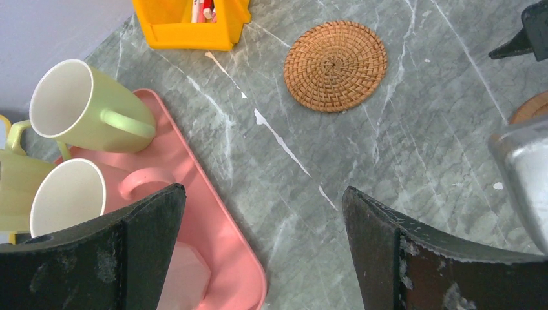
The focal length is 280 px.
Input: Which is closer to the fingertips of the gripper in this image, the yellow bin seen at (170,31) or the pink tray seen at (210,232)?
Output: the pink tray
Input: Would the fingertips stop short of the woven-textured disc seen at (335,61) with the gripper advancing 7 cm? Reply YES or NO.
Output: YES
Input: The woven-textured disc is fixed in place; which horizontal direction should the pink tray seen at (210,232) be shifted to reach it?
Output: right
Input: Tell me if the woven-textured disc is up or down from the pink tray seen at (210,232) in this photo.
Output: up
